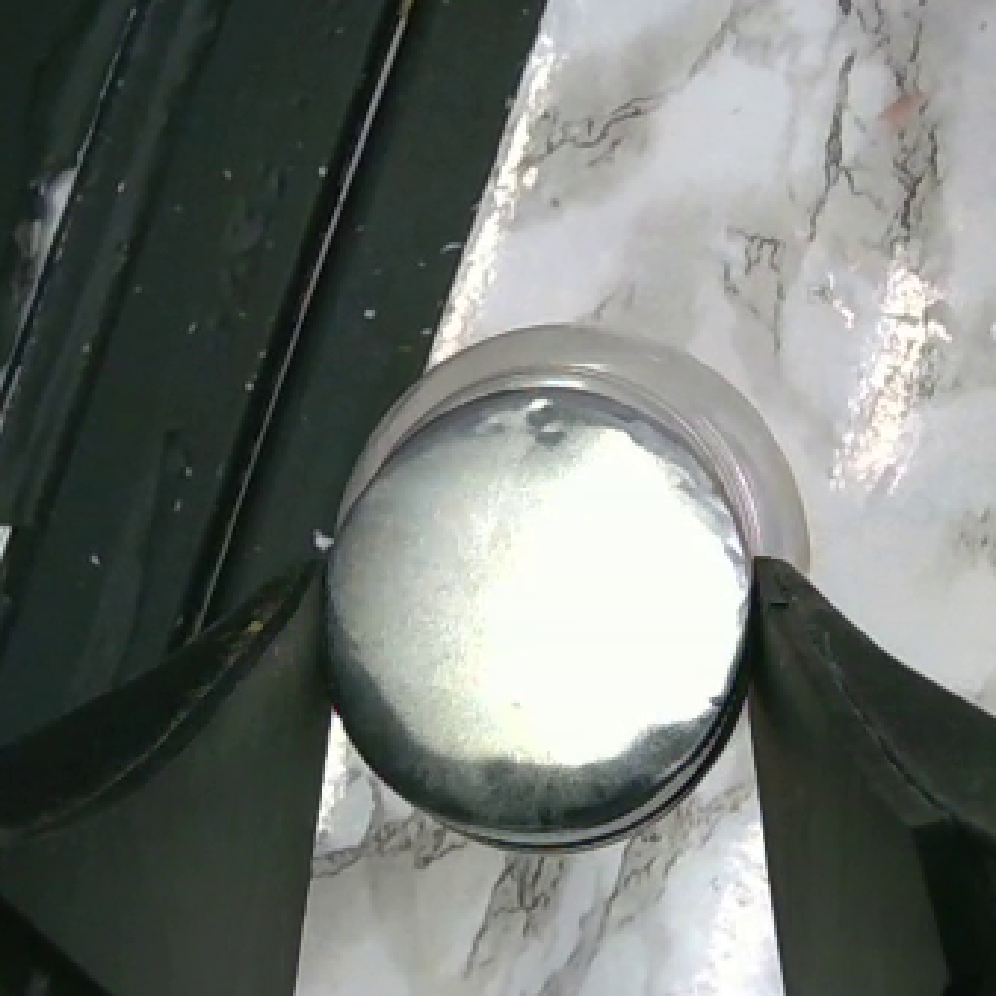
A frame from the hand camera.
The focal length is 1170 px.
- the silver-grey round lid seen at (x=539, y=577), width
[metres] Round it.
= 0.05
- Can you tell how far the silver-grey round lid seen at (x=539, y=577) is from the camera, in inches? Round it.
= 5
